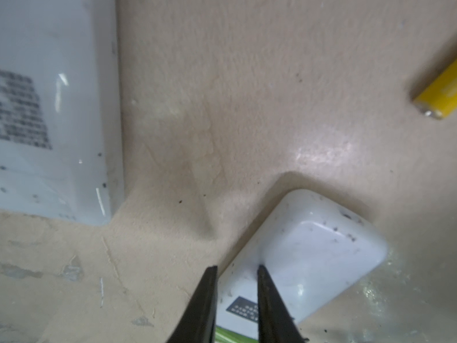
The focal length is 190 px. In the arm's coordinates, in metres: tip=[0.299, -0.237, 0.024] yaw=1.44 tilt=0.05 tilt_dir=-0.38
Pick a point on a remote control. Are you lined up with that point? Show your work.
Remote control: at (308, 254)
Where the gripper would land: (233, 274)
Error right in the image ≈ 0.033 m
Error up in the image ≈ 0.018 m
Image right, in the arm's axes = (cos(yaw), sin(yaw)) = (cos(1.44), sin(1.44)) = (0.130, 0.991)
Image up, in the arm's axes = (-sin(yaw), cos(yaw)) = (-0.991, 0.130)
Move = error right × image right + error up × image up = 0.033 × (0.130, 0.991) + 0.018 × (-0.991, 0.130) = (-0.014, 0.035) m
Target = tip + move = (0.299, -0.237) + (-0.014, 0.035) = (0.285, -0.202) m
Distance to move = √((-0.014)² + 0.035²) = 0.038 m
Lined up (within 0.02 m)? 0.038 ≥ 0.02, so no
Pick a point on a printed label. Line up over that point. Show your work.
Printed label: at (38, 120)
Where the gripper would land: (233, 274)
Error right in the image ≈ -0.056 m
Error up in the image ≈ 0.073 m
Image right, in the arm's axes = (cos(yaw), sin(yaw)) = (cos(1.44), sin(1.44)) = (0.130, 0.991)
Image up, in the arm's axes = (-sin(yaw), cos(yaw)) = (-0.991, 0.130)
Move = error right × image right + error up × image up = -0.056 × (0.130, 0.991) + 0.073 × (-0.991, 0.130) = (-0.080, -0.046) m
Target = tip + move = (0.299, -0.237) + (-0.080, -0.046) = (0.219, -0.283) m
Distance to move = √((-0.080)² + (-0.046)²) = 0.092 m
Lined up before the move (within 0.02 m)? 0.092 ≥ 0.02, so no
